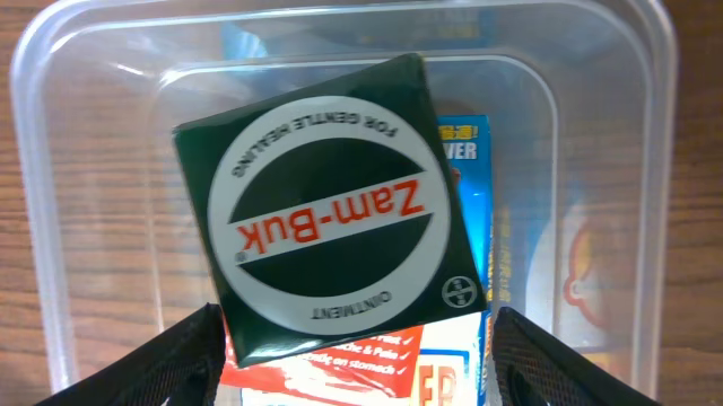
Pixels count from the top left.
Operator: Measure the sideways offset of the dark green square tin at column 328, row 220 from the jaws.
Robot: left: 0.7 centimeters
Operator: Depth of the dark green square tin at column 328, row 220 from the viewer?
Robot: 8.6 centimeters
Operator: Looking at the wrist feed, should the fingers be moved up or down to point at the dark green square tin at column 328, row 220?
Robot: up
